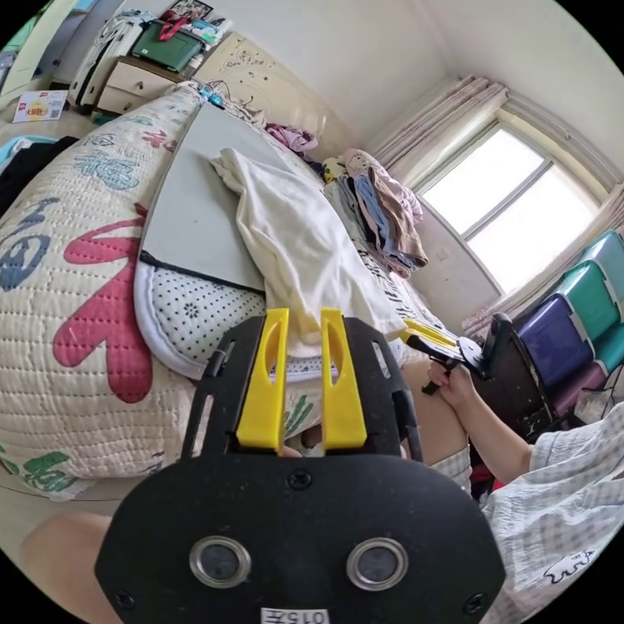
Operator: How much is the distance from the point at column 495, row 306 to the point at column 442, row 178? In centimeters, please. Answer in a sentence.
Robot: Taking depth into account, the point at column 495, row 306 and the point at column 442, row 178 are 157.4 cm apart.
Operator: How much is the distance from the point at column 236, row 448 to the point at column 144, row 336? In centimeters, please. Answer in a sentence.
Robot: Taking depth into account, the point at column 236, row 448 and the point at column 144, row 336 are 9.3 cm apart.
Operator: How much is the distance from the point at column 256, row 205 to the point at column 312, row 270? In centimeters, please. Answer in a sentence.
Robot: Taking depth into account, the point at column 256, row 205 and the point at column 312, row 270 are 11.2 cm apart.
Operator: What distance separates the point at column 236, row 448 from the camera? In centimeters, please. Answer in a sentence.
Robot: In this image, the depth of the point at column 236, row 448 is roughly 6.1 cm.
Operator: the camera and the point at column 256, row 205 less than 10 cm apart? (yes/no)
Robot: no
